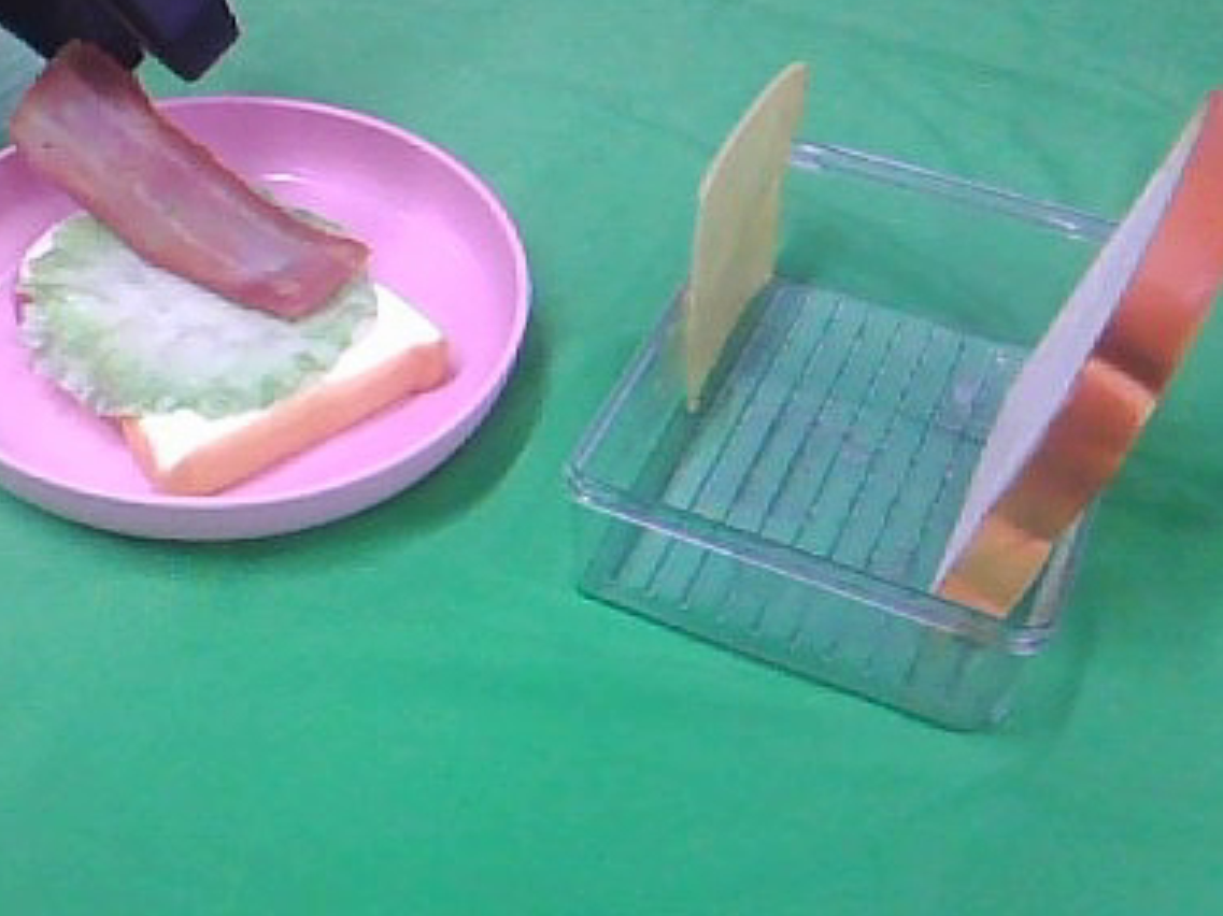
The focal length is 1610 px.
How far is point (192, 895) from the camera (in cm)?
40.4
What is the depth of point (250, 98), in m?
0.586
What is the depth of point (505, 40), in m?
0.669
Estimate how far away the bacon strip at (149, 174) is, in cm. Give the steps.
Physical size ≈ 11.7 cm
Edge pixels: (34, 88), (321, 302)
Size in the image = √((321 − 34)² + (302 − 88)²) = 358 px
Distance from the camera = focal length × physical size / size in the image = 1610 × 11.7 / 358 = 52.6 cm
